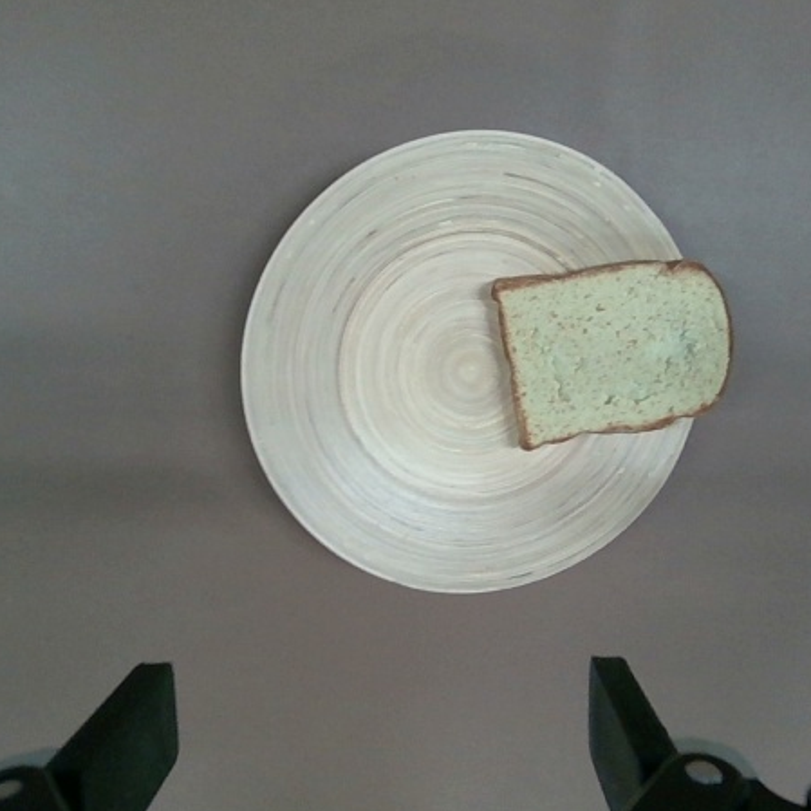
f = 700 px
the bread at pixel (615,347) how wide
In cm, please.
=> It's about 14.0 centimeters across.
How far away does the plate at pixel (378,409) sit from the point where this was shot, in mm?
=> Roughly 475 millimeters.
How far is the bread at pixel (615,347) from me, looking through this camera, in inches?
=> 17.8 inches from the camera.
